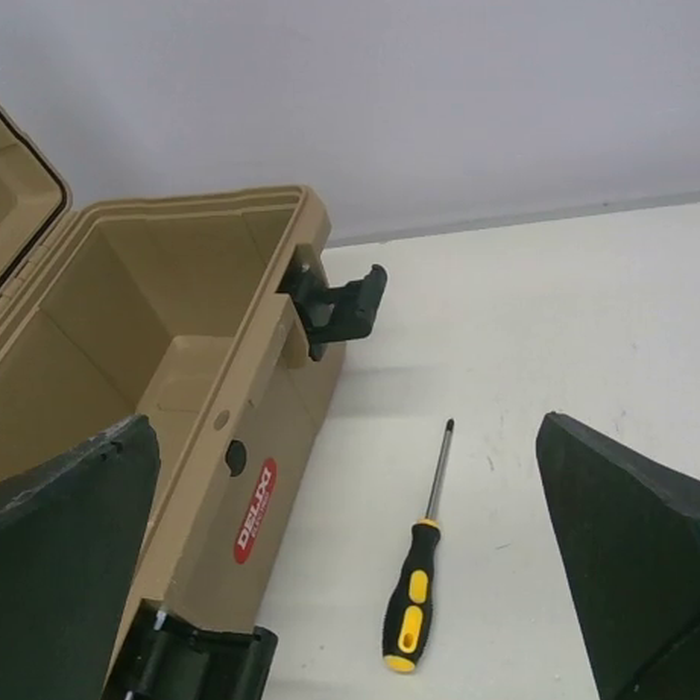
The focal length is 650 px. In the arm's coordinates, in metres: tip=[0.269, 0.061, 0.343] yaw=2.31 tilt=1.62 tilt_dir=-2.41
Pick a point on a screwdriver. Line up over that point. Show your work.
Screwdriver: at (409, 612)
Spot straight below the gripper: below the image
Offset right in the image: about -0.044 m
Offset up in the image: about 0.072 m
Image right, in the arm's axes = (cos(yaw), sin(yaw)) = (cos(2.31), sin(2.31)) = (-0.674, 0.739)
Image up, in the arm's axes = (-sin(yaw), cos(yaw)) = (-0.739, -0.674)
Move = offset right * image right + offset up * image up = -0.044 * (-0.674, 0.739) + 0.072 * (-0.739, -0.674) = (-0.024, -0.081) m
Target = tip + move = (0.269, 0.061) + (-0.024, -0.081) = (0.245, -0.020) m
Distance to move = sqrt((-0.024)^2 + (-0.081)^2) = 0.084 m
Already lined up (within 0.02 m)? 0.084 >= 0.02, so no
